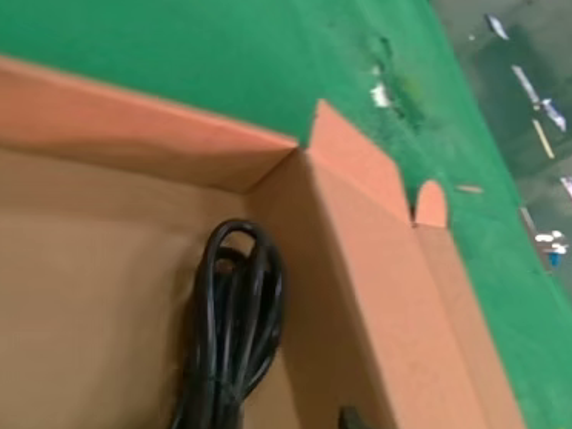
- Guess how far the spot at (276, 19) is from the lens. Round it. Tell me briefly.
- Roughly 19 in.
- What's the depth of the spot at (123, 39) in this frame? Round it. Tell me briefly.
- 14 in or so.
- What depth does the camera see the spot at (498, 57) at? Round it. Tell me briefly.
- Roughly 140 in.
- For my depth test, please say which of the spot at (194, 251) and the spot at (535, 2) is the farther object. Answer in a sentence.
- The farther one is the spot at (535, 2).
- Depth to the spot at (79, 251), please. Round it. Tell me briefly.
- Estimated at 10 in.
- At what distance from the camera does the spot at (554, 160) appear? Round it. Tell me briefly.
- Close to 130 in.
